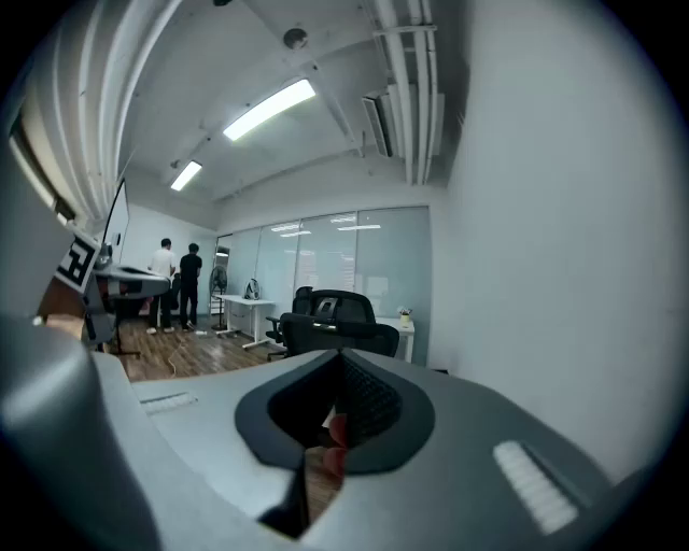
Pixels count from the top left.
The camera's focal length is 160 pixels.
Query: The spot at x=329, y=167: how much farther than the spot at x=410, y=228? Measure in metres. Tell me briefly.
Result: Roughly 0.6 meters.
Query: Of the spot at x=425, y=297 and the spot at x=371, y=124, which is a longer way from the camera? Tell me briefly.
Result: It would be the spot at x=425, y=297.
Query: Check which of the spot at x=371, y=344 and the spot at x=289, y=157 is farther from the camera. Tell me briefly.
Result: The spot at x=289, y=157 is further away.
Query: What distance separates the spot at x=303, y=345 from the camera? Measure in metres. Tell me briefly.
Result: 0.7 meters.
